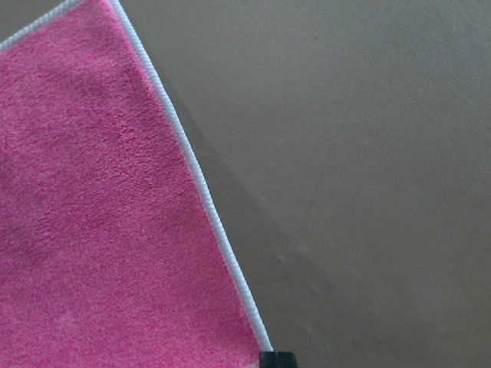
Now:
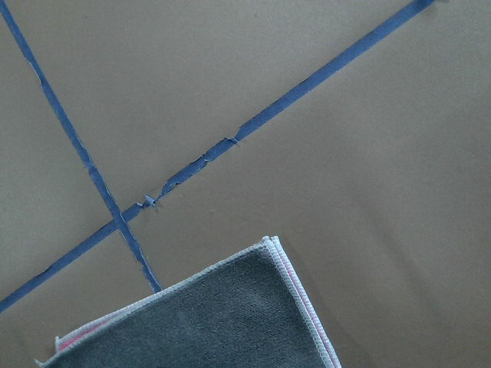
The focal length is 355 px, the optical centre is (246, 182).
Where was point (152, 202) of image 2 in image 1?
out of view
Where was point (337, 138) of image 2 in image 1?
out of view
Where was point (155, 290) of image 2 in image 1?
out of view
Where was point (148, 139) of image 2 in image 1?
out of view
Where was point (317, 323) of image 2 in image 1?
[178, 123]
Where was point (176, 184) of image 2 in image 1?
out of view
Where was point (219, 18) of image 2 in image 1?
out of view
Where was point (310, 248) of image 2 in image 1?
[183, 25]
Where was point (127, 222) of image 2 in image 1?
out of view
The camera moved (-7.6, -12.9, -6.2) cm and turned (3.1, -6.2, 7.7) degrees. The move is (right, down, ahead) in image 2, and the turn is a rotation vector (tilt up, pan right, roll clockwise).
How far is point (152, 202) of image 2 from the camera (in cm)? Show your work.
Same point in image 1: out of view, so can't triangulate
Depth by eye ≈ 31.7 cm
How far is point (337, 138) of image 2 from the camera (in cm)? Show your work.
Same point in image 1: out of view, so can't triangulate
Depth by eye ≈ 27.7 cm
